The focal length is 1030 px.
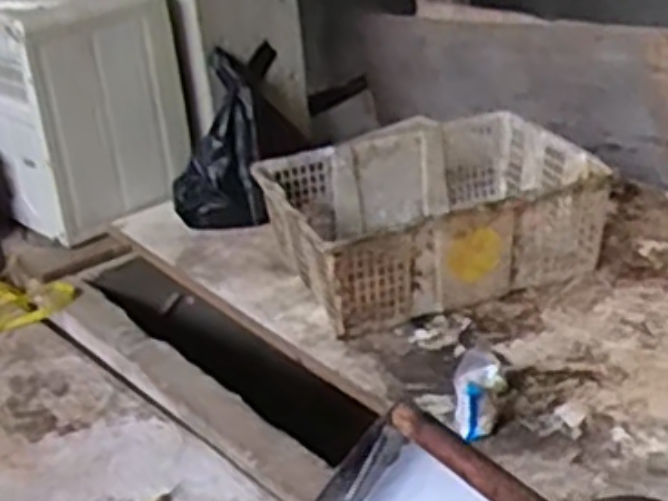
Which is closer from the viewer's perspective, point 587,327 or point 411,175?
point 587,327

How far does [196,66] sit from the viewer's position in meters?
1.97

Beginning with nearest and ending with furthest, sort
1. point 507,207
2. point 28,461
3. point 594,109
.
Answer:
point 28,461, point 507,207, point 594,109

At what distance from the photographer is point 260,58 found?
1802 mm

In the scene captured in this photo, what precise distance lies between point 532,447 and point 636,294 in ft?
1.27

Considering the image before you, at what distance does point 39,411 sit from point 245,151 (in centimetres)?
58.7

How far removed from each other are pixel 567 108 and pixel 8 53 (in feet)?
3.32

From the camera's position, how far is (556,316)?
4.809ft

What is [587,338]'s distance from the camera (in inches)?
54.93

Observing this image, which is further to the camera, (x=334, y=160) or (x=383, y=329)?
(x=334, y=160)

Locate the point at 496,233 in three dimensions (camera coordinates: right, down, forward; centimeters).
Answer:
(23.0, -2.5, 146.1)

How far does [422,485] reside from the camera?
74.9 centimetres

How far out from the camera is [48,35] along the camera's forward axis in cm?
174.6

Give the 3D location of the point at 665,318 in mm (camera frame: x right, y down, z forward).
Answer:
(457, 94, 1426)

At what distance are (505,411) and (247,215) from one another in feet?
2.32

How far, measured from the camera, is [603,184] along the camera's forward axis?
1.52 metres

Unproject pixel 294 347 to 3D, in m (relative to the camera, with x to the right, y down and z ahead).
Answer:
(-0.056, 0.139, 1.474)

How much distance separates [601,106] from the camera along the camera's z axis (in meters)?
1.86

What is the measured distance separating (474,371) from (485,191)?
0.57 metres

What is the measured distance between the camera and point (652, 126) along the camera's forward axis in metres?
1.82

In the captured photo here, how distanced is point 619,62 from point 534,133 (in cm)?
21.4

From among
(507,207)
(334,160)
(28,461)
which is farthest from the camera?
(334,160)
